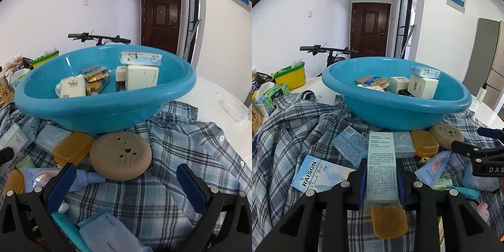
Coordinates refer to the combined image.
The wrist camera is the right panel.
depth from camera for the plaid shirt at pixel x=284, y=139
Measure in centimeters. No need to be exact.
16 cm

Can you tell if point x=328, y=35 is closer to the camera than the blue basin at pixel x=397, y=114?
no

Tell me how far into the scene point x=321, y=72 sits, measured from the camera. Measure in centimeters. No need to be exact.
140 cm

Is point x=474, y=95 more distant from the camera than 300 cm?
no

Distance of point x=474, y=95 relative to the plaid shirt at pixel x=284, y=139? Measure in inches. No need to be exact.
81 in

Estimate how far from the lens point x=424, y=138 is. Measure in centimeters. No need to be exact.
20 cm

